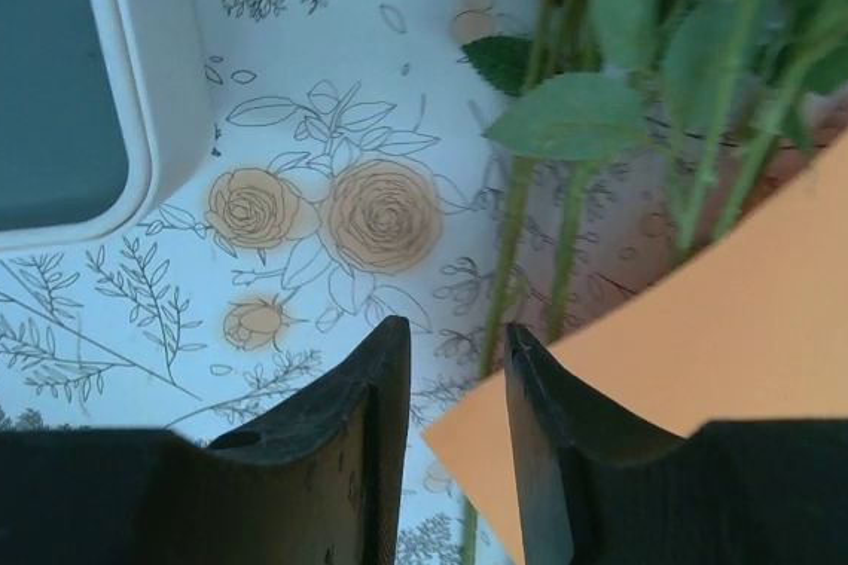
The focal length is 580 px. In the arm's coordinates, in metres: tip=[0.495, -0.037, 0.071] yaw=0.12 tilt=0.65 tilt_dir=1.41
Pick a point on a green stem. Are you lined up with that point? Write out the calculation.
Green stem: pixel (732, 60)
Where the gripper would land if lowered vertically: (425, 274)
Error right in the image: about 0.071 m
Error up in the image: about 0.067 m
Image right, in the arm's axes = (cos(yaw), sin(yaw)) = (cos(0.12), sin(0.12)) = (0.993, 0.120)
Image up, in the arm's axes = (-sin(yaw), cos(yaw)) = (-0.120, 0.993)
Move = error right * image right + error up * image up = 0.071 * (0.993, 0.120) + 0.067 * (-0.120, 0.993) = (0.062, 0.075) m
Goal = tip + move = (0.495, -0.037) + (0.062, 0.075) = (0.557, 0.038) m
Length of the move = sqrt(0.062^2 + 0.075^2) = 0.097 m
Lined up (within 0.02 m)? 0.097 >= 0.02, so no
